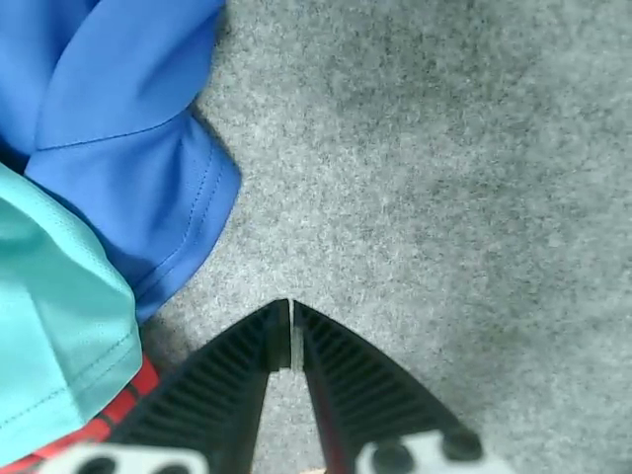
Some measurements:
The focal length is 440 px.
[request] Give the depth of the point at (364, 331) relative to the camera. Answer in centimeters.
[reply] I'd say 22.9 centimeters.
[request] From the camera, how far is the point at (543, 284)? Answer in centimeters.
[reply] 22.1 centimeters or so.
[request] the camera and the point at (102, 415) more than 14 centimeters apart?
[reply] yes
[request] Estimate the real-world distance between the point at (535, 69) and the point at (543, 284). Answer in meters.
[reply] Estimated: 0.102 meters.
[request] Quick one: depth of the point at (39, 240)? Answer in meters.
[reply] About 0.168 meters.
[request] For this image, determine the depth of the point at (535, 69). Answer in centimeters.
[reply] I'd estimate 18.5 centimeters.
